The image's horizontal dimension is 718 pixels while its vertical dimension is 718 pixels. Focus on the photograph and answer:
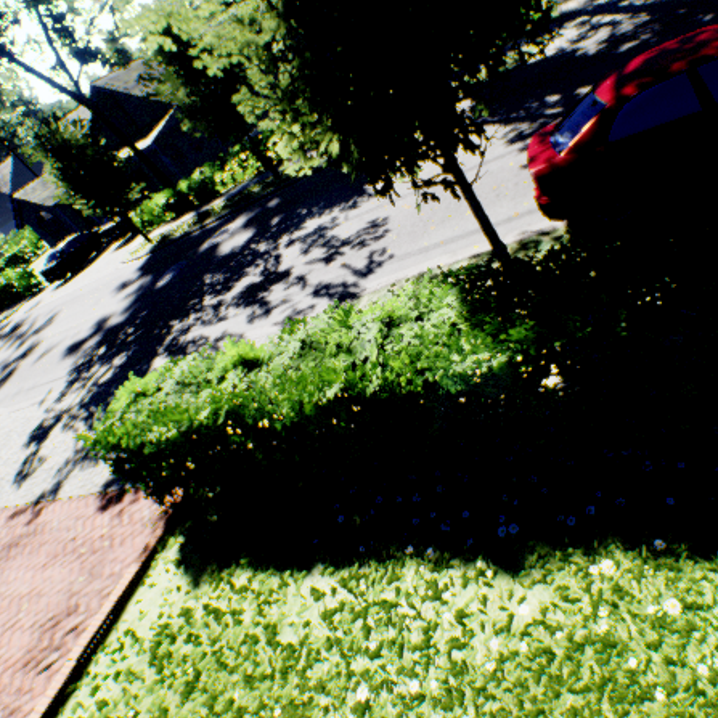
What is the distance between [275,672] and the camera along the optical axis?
4.86m

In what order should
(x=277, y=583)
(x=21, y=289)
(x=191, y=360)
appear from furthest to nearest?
(x=21, y=289), (x=191, y=360), (x=277, y=583)

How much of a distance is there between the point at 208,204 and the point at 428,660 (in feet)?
75.3

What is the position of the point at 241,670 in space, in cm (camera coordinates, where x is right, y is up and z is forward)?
(-102, -272, 504)

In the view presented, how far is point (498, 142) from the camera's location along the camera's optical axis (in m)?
10.9

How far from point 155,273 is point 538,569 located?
61.0ft

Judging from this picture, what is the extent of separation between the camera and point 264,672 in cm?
487

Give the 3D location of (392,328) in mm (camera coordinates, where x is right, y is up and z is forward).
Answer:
(344, 330, 5030)

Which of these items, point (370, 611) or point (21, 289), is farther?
point (21, 289)

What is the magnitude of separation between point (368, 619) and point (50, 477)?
913cm

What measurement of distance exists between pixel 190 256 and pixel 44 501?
1026cm

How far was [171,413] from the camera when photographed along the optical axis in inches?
236

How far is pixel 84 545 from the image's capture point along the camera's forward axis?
337 inches

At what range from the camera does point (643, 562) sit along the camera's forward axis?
3.79 meters

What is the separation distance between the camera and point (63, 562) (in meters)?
8.48

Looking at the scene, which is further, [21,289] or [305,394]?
[21,289]

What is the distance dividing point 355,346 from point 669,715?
3.41 meters

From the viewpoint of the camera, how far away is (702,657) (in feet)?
10.5

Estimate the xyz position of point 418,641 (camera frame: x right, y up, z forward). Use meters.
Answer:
(0.48, -2.16, 4.29)

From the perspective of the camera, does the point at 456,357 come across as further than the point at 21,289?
No

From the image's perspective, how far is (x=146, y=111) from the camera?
32831 millimetres

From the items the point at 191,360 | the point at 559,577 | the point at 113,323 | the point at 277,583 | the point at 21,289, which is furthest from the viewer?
the point at 21,289

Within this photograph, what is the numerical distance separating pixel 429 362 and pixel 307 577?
264cm
